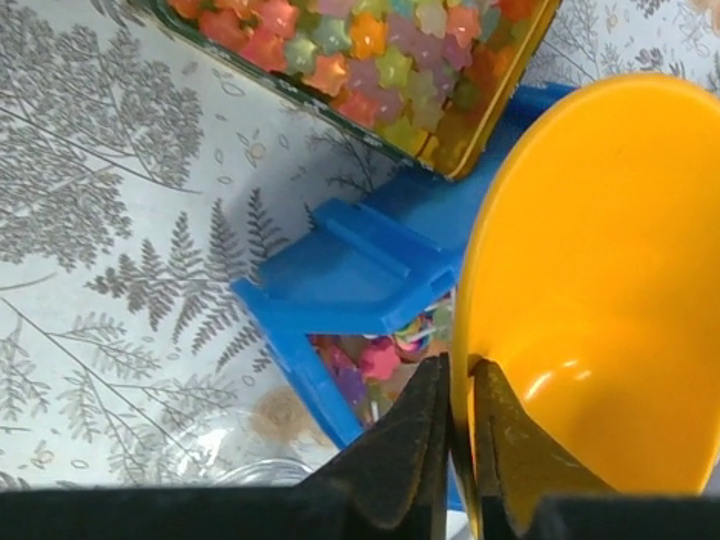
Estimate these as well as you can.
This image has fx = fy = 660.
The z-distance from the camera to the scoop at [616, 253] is 139 mm.
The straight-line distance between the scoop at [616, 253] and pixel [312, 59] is 226 mm.
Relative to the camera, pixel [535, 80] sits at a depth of 410 mm.
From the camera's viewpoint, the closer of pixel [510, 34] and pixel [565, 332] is pixel [565, 332].
